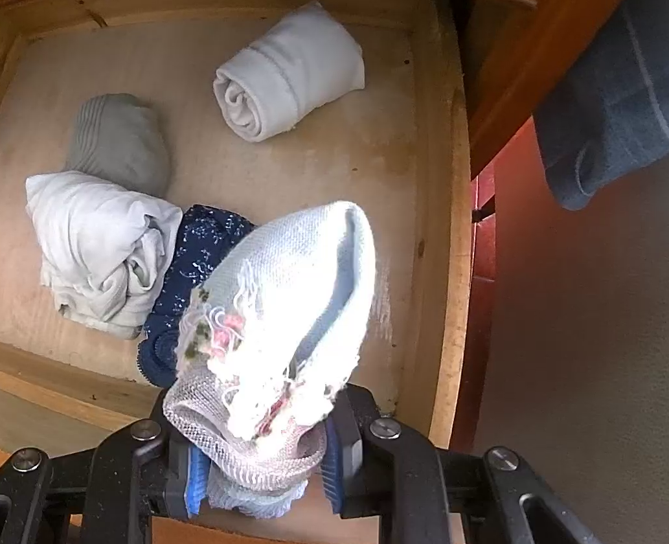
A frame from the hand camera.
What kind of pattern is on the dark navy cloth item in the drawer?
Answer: Small, light floral-like print
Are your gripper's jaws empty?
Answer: No, they're holding a sock-like item
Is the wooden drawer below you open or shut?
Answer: Open
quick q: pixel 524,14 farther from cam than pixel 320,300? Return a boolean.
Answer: True
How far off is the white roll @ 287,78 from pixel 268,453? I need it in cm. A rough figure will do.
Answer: About 19 cm.
